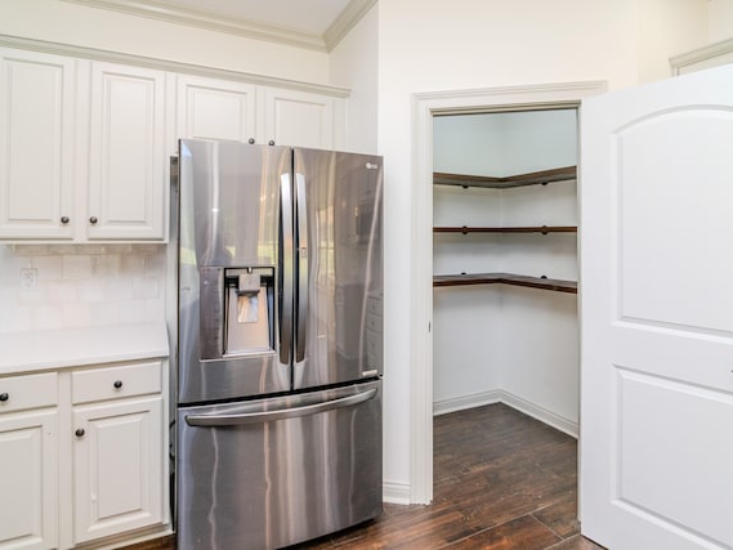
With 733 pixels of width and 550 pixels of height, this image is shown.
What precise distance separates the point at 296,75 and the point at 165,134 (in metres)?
1.09

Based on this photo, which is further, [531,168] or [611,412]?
[531,168]

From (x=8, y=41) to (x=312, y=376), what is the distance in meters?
2.01

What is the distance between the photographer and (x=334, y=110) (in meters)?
2.51

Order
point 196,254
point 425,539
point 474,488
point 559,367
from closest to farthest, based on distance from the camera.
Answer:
point 196,254 → point 425,539 → point 474,488 → point 559,367

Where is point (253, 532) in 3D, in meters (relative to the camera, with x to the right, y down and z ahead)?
(-0.49, 1.11, 1.78)

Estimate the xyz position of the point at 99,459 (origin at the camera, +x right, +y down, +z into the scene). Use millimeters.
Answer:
(-1140, 788, 1769)

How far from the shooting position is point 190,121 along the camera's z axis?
2161mm

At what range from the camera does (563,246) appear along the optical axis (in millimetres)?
3153

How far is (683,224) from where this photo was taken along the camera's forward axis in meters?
1.65

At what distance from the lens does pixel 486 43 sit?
2.18 m

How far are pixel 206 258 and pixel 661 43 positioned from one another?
2.45 m

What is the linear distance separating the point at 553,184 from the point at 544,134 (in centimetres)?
41

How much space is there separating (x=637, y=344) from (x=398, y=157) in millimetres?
1452

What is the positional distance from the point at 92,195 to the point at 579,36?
8.30 feet

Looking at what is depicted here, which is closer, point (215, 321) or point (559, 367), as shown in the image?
point (215, 321)

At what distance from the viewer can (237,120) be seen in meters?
2.26

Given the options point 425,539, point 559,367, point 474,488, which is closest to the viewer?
point 425,539

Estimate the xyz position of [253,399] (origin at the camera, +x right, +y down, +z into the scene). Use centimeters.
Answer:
(-49, 54, 179)

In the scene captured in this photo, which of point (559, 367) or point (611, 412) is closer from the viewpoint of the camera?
point (611, 412)

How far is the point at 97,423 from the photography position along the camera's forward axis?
1.76m

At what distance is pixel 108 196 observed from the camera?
6.67 feet

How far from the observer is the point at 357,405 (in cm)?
198
